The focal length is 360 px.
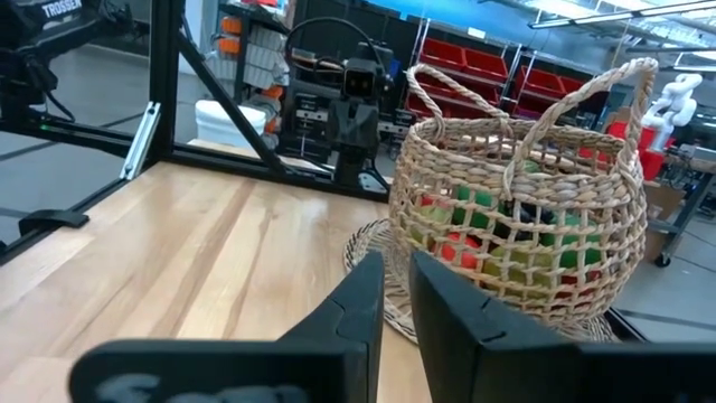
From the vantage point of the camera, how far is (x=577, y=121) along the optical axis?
159.55 inches

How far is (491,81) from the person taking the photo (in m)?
4.140

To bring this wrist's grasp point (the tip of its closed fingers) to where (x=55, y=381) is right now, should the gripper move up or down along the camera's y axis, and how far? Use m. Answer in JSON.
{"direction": "down", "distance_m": 0.108}

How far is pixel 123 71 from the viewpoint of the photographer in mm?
4996

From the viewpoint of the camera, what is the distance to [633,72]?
0.277 meters

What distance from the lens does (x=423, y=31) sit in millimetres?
4015

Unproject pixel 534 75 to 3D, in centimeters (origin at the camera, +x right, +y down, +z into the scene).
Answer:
(213.3, -155.9, 438.4)

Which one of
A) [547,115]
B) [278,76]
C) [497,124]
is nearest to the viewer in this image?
[547,115]

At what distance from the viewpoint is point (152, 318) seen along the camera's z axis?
0.327 metres

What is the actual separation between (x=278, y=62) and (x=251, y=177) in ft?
7.018

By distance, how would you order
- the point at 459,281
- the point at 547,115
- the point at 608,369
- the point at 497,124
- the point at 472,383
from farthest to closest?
1. the point at 497,124
2. the point at 547,115
3. the point at 459,281
4. the point at 472,383
5. the point at 608,369

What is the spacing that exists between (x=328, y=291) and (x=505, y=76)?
4.449 m

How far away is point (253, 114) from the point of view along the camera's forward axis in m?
2.337

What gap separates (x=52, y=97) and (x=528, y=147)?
79.8 centimetres

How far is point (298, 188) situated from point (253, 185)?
3.33 inches

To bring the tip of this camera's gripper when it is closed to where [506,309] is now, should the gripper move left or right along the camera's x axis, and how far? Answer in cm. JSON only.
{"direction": "right", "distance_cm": 1.7}

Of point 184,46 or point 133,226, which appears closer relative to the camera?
point 133,226

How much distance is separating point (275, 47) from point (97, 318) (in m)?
2.551

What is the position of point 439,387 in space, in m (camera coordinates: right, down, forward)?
(0.017, 0.040, 0.078)

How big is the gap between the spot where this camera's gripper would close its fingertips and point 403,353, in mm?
289

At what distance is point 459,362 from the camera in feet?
0.217

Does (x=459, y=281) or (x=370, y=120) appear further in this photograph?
(x=370, y=120)

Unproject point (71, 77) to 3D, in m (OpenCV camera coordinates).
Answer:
(-3.259, -1.417, 4.039)

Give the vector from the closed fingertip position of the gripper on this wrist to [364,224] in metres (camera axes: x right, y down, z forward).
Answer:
(-0.003, 0.018, 0.514)

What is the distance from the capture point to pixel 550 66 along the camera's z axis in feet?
14.478

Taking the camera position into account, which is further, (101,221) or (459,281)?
(101,221)

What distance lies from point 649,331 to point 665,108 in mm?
1767
